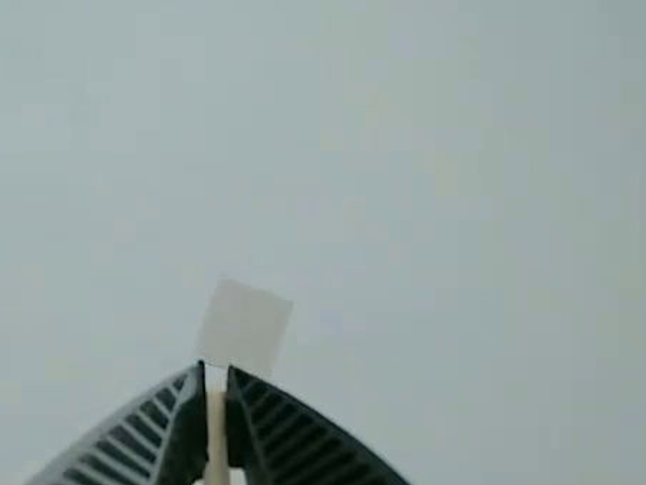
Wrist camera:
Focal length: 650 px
Between pixel 635,436 and pixel 49,53, the greater distance from the camera belongs to pixel 635,436.
Along the camera's viewing axis, pixel 573,83 is 18.9 in out.
The segment joining pixel 635,436 and pixel 573,83 has a length of 10.6 in.
The depth of pixel 421,17 is 17.4 in.
From pixel 49,53 to pixel 421,17 it is 9.3 in.
A string stretched from pixel 226,244 to pixel 184,342 would measure 2.6 in.
Seen from the camera, pixel 226,244 lies at a depth of 15.8 in.
The scene depth at pixel 391,294 is 17.4 in.
